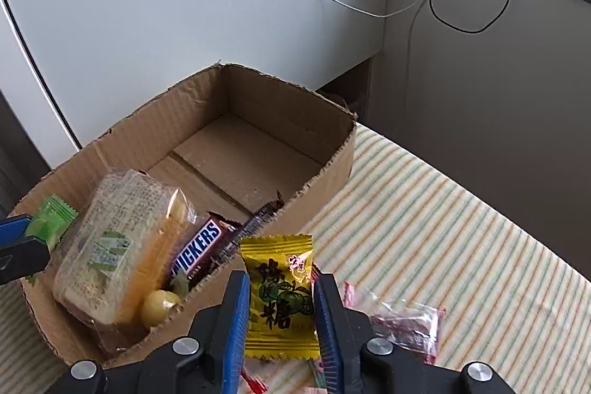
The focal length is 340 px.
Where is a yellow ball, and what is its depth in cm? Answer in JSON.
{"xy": [160, 307], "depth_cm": 18.4}
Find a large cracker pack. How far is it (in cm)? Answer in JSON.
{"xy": [111, 246], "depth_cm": 20.3}
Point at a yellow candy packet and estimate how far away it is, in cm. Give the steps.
Location: (280, 298)
Opposite edges: (275, 234), (282, 358)
Apparent size = sqrt((282 - 275)^2 + (358 - 234)^2) = 124 px
Actual size: about 4.7 cm
Distance from the camera = focal length * actual size / apparent size = 340 * 4.7 / 124 = 12.9 cm
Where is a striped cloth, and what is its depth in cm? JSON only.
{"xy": [493, 262], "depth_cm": 22.1}
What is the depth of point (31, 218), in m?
0.145
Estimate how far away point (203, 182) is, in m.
0.292
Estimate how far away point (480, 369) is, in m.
0.063
